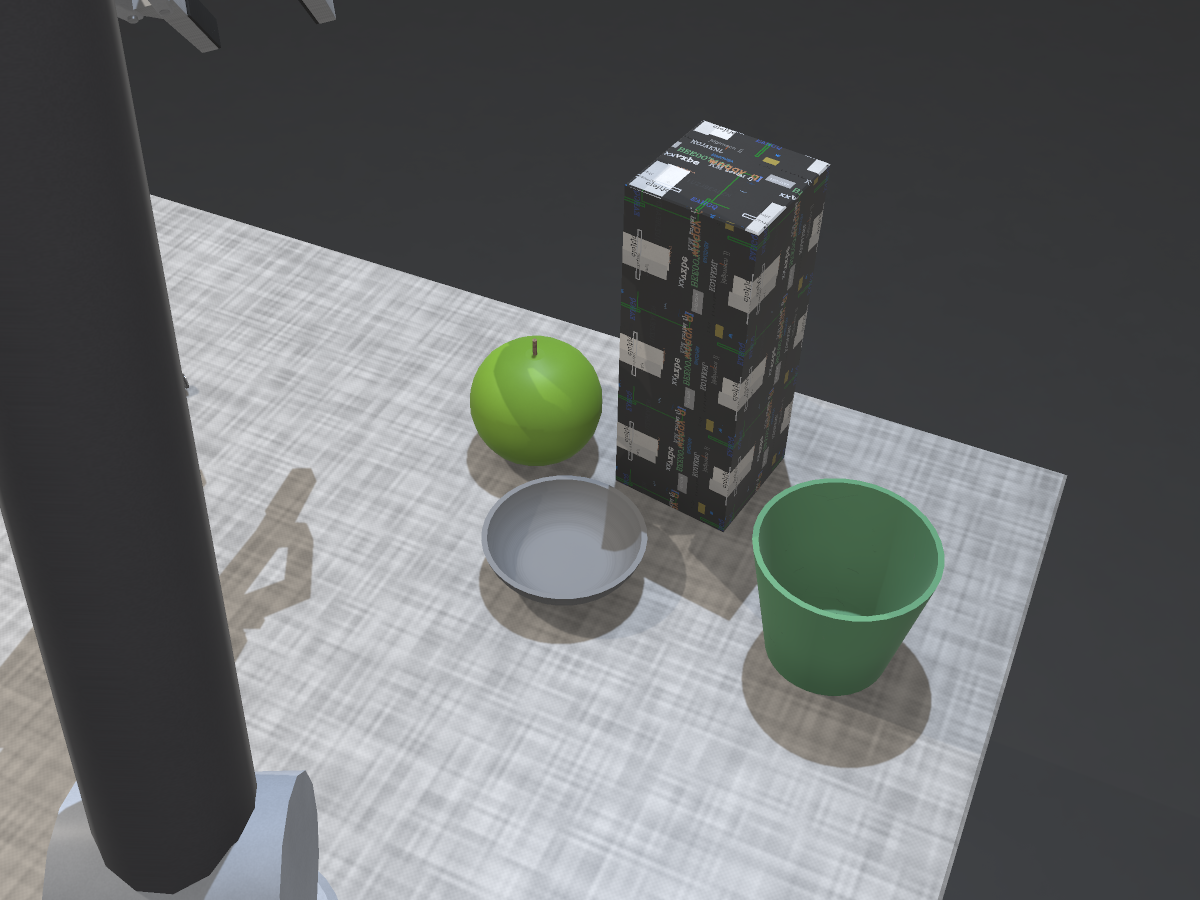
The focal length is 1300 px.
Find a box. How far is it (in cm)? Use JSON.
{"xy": [713, 317], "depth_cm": 62.9}
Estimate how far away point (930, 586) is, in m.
0.598
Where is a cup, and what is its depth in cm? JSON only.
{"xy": [843, 573], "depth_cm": 67.5}
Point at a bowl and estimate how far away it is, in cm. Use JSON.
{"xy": [564, 539], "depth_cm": 71.2}
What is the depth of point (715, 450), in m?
0.685
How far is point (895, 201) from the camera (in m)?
2.183
